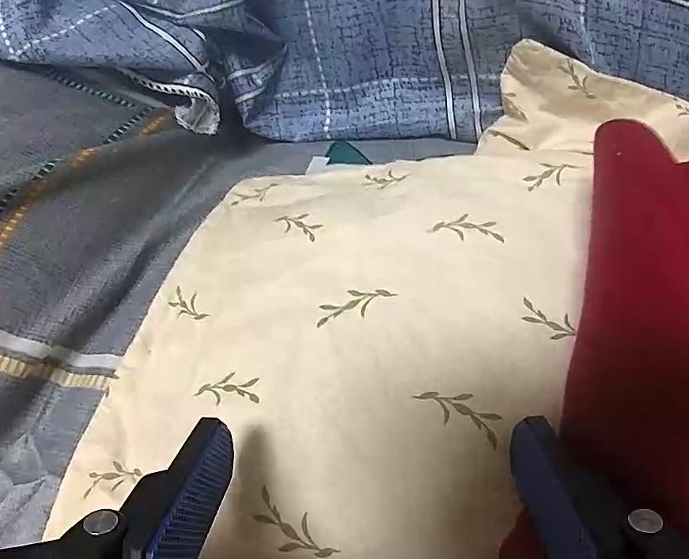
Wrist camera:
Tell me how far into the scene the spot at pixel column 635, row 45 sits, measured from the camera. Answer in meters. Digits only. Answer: 0.190
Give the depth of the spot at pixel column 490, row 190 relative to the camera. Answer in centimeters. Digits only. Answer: 19.0
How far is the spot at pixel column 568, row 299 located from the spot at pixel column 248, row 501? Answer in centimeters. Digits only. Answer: 11.8
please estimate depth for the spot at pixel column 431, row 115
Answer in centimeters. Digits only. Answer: 25.8
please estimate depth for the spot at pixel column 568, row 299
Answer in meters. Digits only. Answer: 0.151
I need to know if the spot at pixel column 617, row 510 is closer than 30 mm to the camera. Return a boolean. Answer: false
